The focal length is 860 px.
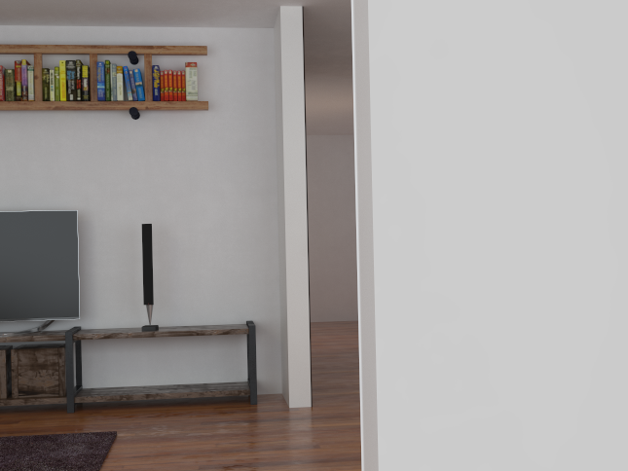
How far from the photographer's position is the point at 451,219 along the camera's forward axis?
95cm

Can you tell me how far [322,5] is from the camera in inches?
213

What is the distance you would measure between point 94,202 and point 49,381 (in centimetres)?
121

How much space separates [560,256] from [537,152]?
119mm

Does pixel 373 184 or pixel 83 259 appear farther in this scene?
pixel 83 259

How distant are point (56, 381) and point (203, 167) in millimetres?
1688

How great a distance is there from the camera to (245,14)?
18.3 ft

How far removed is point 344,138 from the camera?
458 inches

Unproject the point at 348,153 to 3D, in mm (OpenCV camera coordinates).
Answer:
(459, -1107, 11642)

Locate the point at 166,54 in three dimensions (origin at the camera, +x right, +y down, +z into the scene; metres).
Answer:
(-0.97, -1.19, 5.70)

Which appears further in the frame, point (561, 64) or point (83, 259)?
point (83, 259)

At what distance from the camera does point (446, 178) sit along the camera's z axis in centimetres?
95

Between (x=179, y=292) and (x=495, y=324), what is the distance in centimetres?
501

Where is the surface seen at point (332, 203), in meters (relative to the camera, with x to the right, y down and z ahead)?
(0.25, -0.42, 11.61)

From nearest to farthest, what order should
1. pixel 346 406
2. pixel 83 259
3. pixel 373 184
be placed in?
pixel 373 184 → pixel 346 406 → pixel 83 259

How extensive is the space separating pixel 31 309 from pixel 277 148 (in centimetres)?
192

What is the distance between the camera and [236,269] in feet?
19.3

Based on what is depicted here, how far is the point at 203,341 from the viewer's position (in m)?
5.85

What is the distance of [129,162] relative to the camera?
5806 mm

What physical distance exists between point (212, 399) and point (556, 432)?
195 inches

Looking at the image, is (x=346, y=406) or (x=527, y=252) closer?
(x=527, y=252)

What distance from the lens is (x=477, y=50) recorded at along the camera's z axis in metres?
0.96

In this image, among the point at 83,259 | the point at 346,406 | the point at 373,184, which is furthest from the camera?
the point at 83,259
